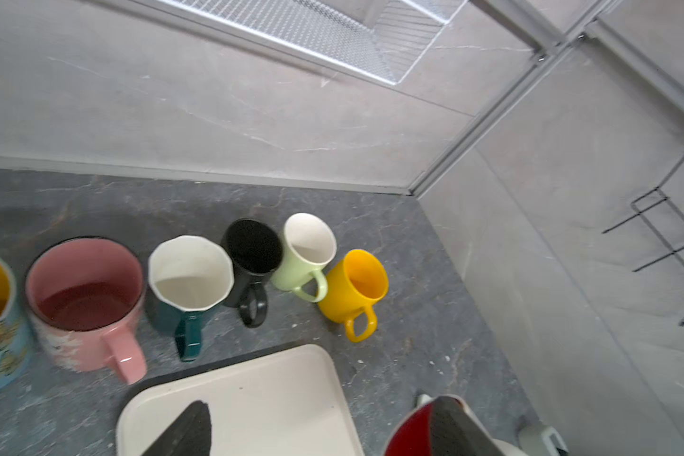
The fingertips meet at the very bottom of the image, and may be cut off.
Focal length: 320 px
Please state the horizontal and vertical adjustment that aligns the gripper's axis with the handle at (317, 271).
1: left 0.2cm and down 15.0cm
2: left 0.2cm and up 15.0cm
1
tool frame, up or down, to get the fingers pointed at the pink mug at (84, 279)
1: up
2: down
2
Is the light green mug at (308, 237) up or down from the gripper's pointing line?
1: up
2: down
2
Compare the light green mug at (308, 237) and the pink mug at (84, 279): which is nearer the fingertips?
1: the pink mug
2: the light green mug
1
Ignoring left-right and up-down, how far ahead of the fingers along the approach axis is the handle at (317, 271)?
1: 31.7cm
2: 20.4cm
1
